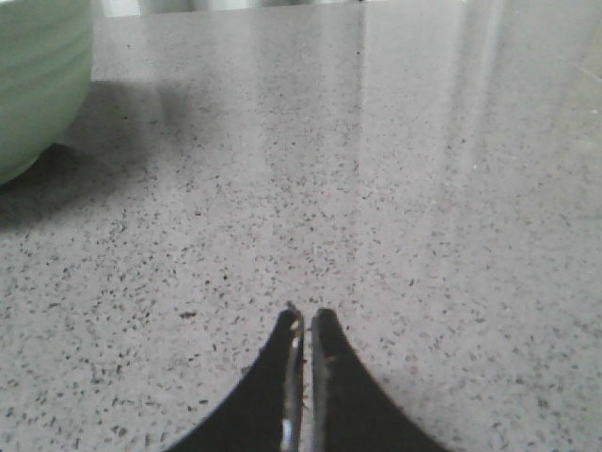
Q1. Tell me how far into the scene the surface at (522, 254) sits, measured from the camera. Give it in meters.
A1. 0.197 m.

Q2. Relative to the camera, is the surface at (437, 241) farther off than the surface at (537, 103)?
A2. Nope.

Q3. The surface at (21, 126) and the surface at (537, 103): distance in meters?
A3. 0.312 m.

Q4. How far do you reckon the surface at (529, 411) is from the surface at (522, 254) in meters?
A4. 0.075 m.

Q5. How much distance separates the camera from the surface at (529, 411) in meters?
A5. 0.140 m.

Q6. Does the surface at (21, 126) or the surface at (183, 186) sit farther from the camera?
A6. The surface at (183, 186).

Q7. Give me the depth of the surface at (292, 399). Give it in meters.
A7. 0.078 m.

